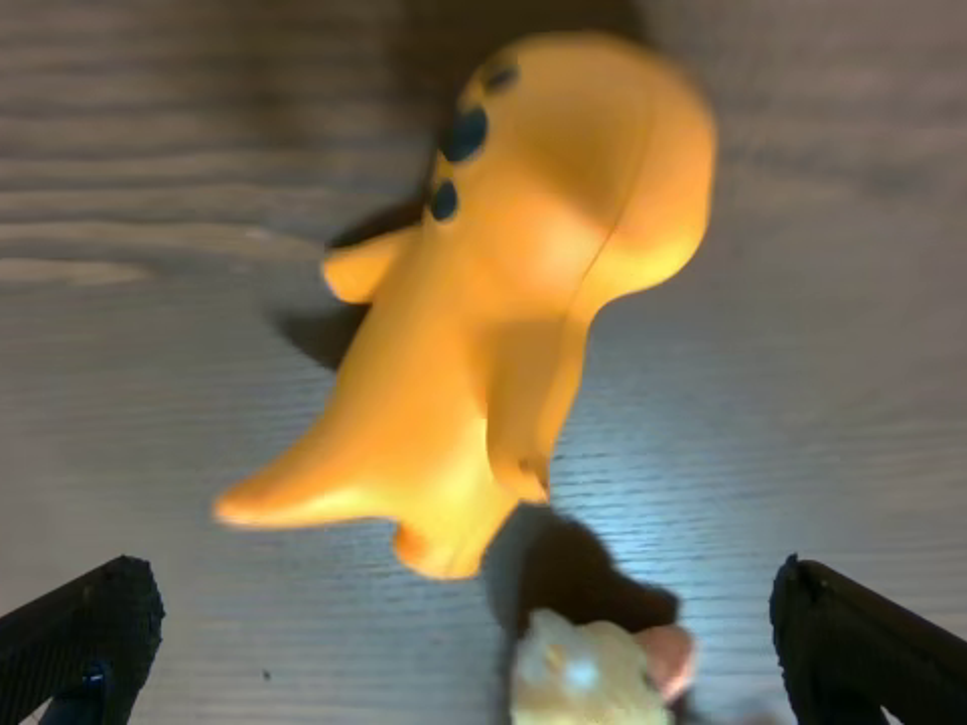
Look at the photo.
1. left or right for the orange toy at (571, 184)
Right.
2. Need depth of the orange toy at (571, 184) from the camera. Round it.
Approx. 14 cm.
3. Wrist camera view: which way, up or down, to aim the gripper at the orange toy at (571, 184)?
Up.
